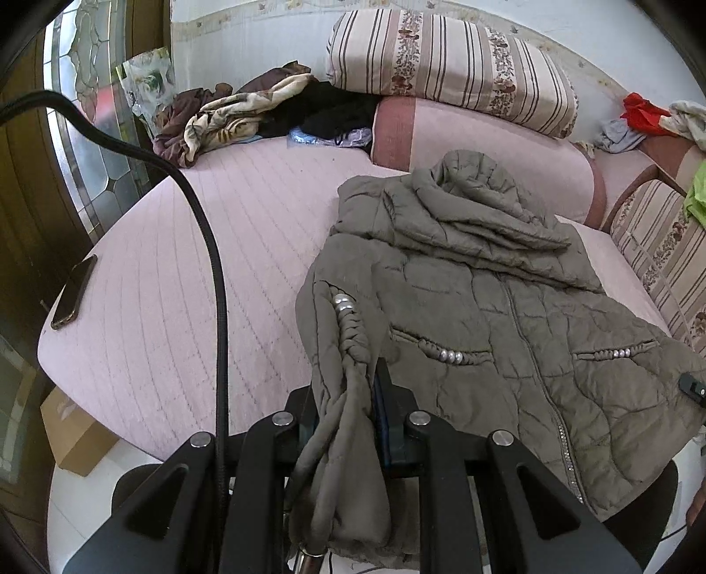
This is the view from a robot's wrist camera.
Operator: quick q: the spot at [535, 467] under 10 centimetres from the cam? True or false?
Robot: True.
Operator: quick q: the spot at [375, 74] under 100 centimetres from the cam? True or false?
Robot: True.
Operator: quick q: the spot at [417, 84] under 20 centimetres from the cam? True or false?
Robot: False.
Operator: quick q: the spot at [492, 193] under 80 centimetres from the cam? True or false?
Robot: True.
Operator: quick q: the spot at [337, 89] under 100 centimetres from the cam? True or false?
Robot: True.
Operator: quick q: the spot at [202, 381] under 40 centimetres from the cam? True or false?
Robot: True.
